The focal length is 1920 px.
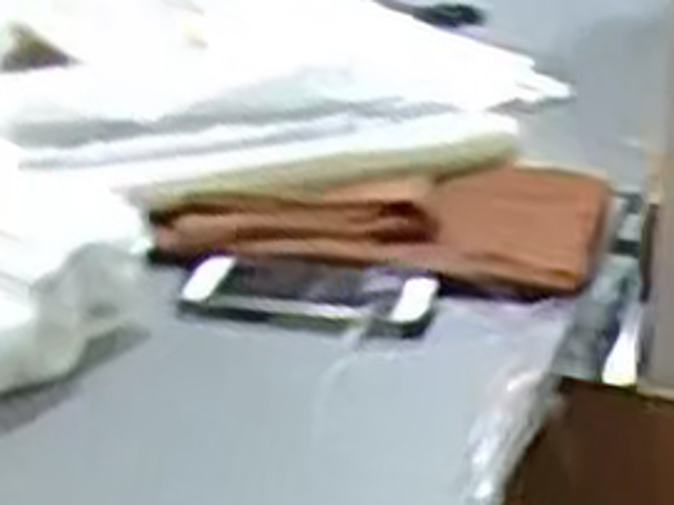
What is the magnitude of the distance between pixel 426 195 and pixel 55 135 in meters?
0.225

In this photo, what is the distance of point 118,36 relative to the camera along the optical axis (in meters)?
1.396

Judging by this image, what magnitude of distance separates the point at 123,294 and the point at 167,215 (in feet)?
0.290

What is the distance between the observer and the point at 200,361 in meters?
0.970

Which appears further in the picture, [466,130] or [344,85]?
[344,85]

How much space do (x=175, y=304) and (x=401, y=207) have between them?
0.166 metres

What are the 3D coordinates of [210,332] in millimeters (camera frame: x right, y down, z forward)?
(-65, 41, 989)

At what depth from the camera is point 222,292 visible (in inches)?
40.00

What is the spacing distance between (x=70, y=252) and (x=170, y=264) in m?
0.122

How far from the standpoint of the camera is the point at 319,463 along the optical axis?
884 millimetres

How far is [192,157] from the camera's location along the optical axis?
3.735 feet

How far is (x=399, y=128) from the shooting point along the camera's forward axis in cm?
117.8

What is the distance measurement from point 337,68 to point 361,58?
2.0 cm

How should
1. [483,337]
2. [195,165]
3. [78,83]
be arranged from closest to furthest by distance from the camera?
1. [483,337]
2. [195,165]
3. [78,83]

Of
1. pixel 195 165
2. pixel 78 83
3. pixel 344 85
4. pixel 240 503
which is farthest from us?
pixel 344 85

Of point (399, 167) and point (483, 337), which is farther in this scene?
point (399, 167)

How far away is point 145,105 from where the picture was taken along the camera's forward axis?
139.1 cm

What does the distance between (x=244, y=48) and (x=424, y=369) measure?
1.769 feet

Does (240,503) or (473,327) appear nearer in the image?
(240,503)

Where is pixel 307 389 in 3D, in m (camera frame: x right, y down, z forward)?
(-0.014, 0.067, 0.938)

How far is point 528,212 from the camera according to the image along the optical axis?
1123 millimetres

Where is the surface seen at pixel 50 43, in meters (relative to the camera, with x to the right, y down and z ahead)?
(-0.198, -0.145, 1.364)

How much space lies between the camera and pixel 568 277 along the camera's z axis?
3.418 ft
